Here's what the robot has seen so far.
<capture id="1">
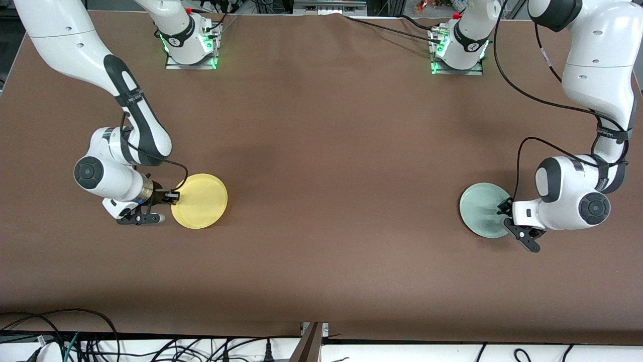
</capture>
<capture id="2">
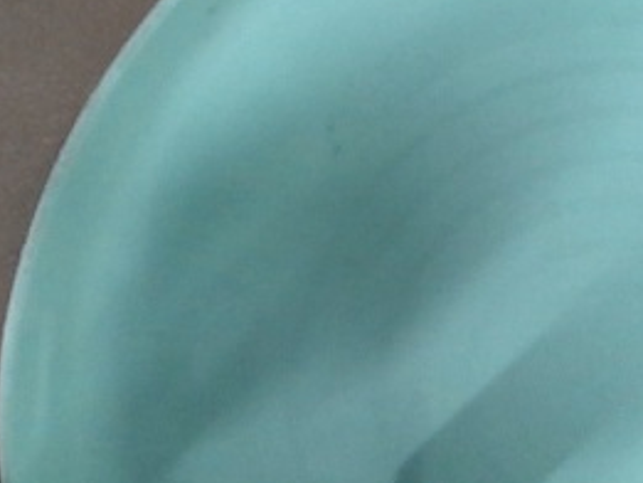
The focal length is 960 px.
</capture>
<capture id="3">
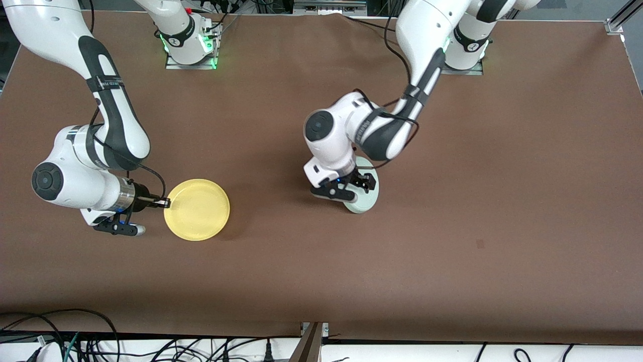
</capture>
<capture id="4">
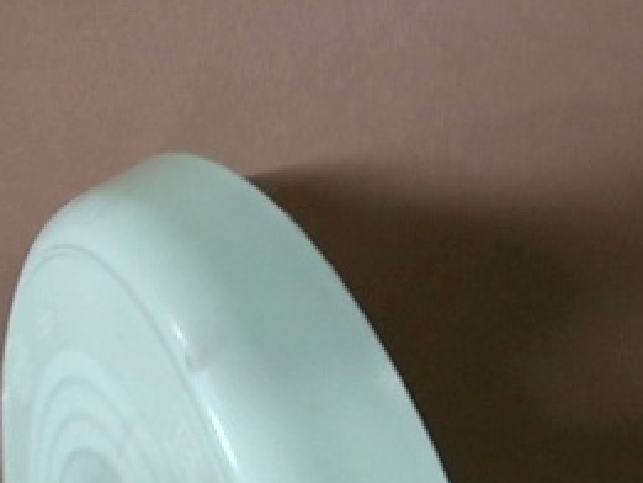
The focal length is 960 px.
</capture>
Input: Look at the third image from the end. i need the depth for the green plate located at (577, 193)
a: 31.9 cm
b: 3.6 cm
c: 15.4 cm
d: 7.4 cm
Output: c: 15.4 cm
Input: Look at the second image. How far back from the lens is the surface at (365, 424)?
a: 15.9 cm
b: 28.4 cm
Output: a: 15.9 cm
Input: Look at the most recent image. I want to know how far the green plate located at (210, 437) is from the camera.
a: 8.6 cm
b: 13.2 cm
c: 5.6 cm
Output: b: 13.2 cm
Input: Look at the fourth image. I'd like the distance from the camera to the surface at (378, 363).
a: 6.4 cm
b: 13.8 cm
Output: b: 13.8 cm
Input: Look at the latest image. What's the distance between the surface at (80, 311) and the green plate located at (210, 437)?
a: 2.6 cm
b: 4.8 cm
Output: b: 4.8 cm
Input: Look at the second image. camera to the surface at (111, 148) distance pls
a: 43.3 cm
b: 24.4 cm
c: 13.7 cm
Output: c: 13.7 cm
